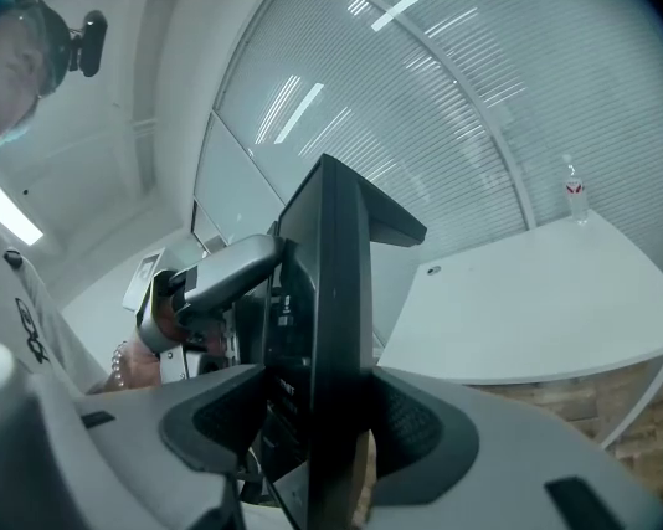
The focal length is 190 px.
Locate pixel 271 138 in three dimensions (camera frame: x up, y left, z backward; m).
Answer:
(0.744, 0.340, -0.959)

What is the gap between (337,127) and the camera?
774mm

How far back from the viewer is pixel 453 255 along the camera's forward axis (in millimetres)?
769

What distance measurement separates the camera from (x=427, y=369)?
0.401 meters

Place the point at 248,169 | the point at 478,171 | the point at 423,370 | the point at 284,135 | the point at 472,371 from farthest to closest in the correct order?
the point at 248,169, the point at 284,135, the point at 478,171, the point at 423,370, the point at 472,371

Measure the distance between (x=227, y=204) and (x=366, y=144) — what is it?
4.354 ft

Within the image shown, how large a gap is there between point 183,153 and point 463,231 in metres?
2.431

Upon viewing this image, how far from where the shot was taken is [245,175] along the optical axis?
47.81 inches

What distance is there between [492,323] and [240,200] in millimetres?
1675

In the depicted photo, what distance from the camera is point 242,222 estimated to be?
5.069 ft

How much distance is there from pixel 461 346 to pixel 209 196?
217.8cm

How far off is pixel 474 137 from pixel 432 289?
60.2 cm

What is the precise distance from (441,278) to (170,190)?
3.253 metres

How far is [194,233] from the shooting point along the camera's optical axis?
251.5cm

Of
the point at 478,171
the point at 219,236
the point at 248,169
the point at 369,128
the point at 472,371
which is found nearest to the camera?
the point at 472,371

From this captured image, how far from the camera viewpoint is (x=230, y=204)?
1.501 m

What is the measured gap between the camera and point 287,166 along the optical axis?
40.16 inches

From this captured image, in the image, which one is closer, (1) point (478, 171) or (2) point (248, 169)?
(1) point (478, 171)

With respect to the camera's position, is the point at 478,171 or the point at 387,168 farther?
the point at 387,168

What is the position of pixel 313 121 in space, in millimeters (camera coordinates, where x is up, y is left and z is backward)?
(709, 81, -804)

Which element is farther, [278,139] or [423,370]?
[278,139]

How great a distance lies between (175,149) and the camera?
4.920ft

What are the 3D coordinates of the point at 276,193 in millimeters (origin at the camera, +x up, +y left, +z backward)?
(475, 356, -1164)
